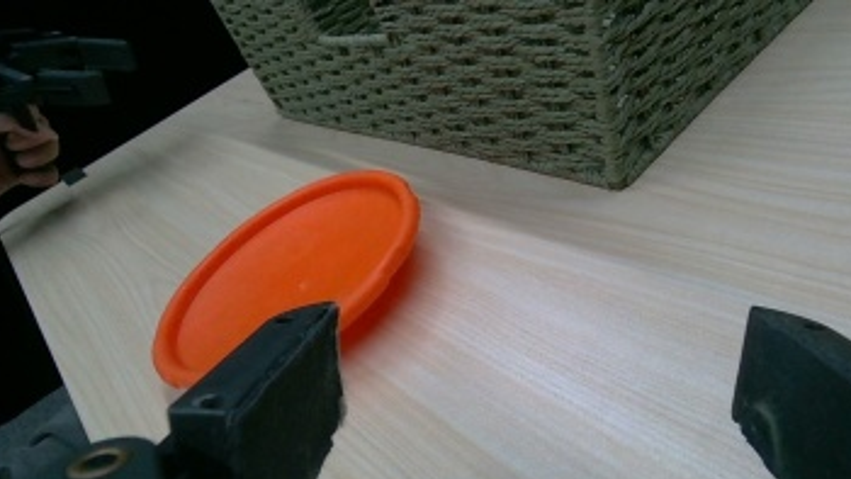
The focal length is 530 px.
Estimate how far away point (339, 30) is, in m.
0.51
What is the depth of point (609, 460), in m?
0.17
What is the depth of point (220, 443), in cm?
6.2
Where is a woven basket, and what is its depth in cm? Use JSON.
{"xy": [555, 88], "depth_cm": 24.2}
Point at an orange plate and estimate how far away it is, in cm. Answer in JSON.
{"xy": [319, 249], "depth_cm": 29.1}
